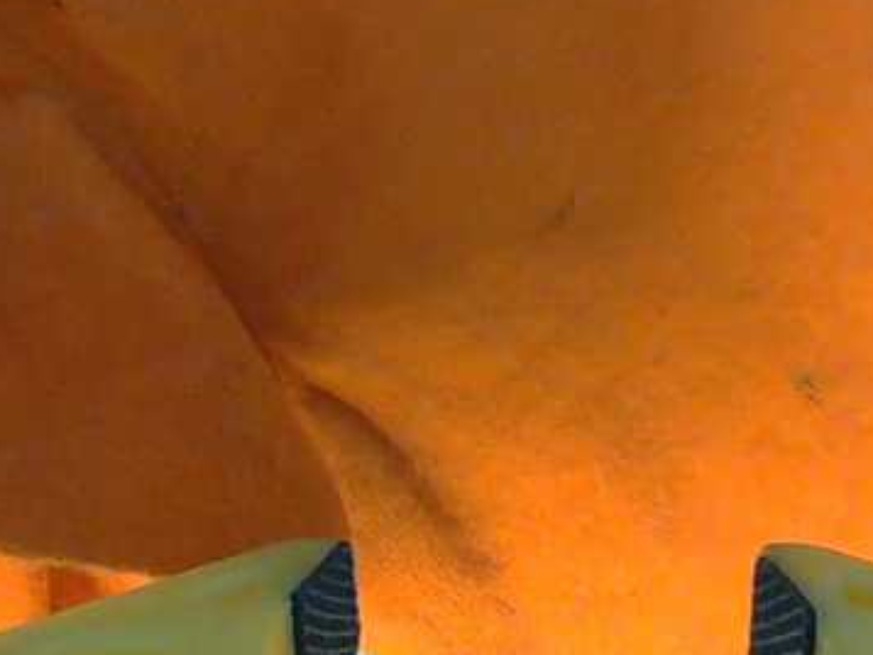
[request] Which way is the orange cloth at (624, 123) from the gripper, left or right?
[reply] right
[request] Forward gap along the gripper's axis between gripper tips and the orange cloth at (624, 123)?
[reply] around 0.058 meters
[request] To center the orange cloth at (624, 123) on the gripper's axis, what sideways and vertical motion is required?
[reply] right by 0.010 meters; up by 0.027 meters
